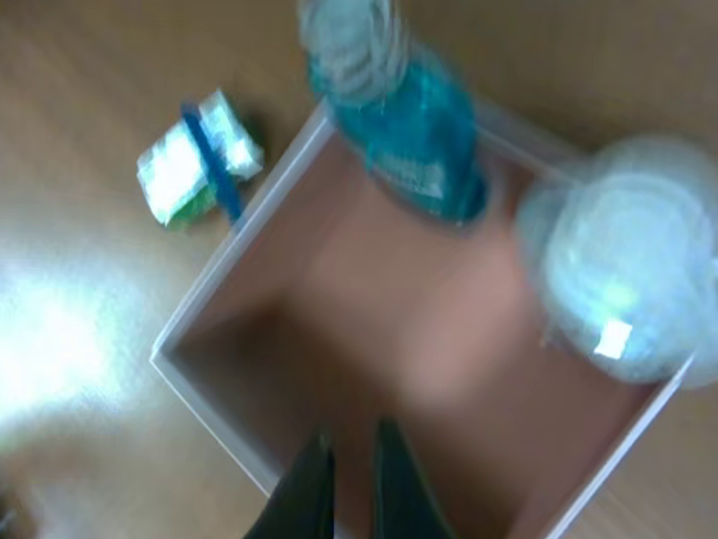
point (x=71, y=51) vs point (x=509, y=63) nearer: point (x=509, y=63)
distance camera to point (x=420, y=109) (mm): 187
sensor-to-point (x=406, y=63) distance (mm): 175
point (x=216, y=334) distance from lens (mm): 301
depth of point (x=495, y=400) (mm): 288
